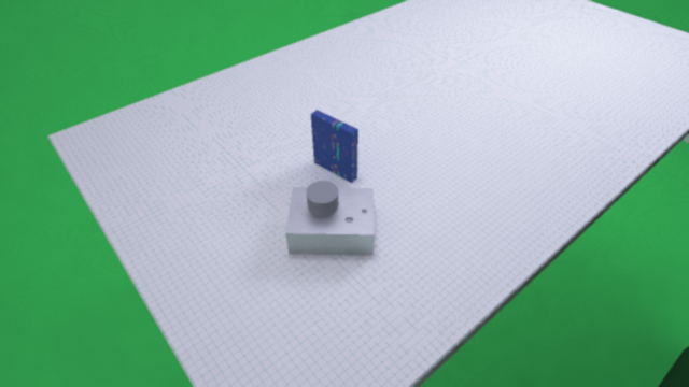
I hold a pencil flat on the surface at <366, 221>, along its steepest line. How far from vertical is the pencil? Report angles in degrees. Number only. 90
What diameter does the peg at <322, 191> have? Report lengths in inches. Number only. 1.7
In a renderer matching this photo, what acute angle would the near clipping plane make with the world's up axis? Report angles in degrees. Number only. 45
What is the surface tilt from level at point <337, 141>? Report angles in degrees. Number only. 90
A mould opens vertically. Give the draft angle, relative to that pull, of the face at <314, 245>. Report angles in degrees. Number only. 0
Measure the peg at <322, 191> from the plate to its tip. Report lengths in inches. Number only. 1.0
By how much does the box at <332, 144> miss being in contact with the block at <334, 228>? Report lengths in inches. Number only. 2.0
